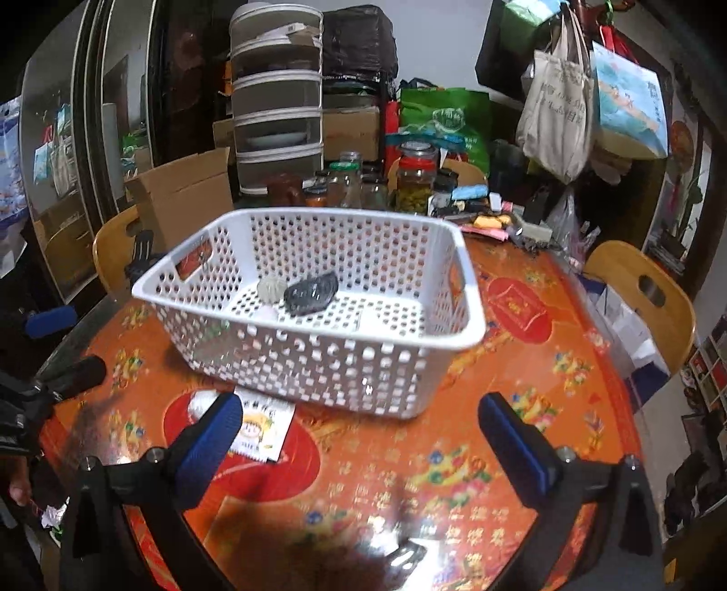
- The point at (270, 88) and the point at (370, 520): which is further from the camera?
- the point at (270, 88)
- what is distance of the point at (504, 448) to the camera
- about 8.2 centimeters
- Relative to the camera, is the point at (284, 112) nearer than the point at (250, 383)? Write 1 for yes and 0 for no.
- 0
- Say the depth of the point at (219, 383).
- about 27.6 centimeters
- If I'm looking through this camera, how far away is the point at (220, 475)?
- about 19.7 centimeters
- how far away is the point at (250, 383) from the point at (270, 88)
- about 62.6 centimeters
- Distance, the point at (504, 448) to the point at (370, 520)?
- about 15.6 centimeters
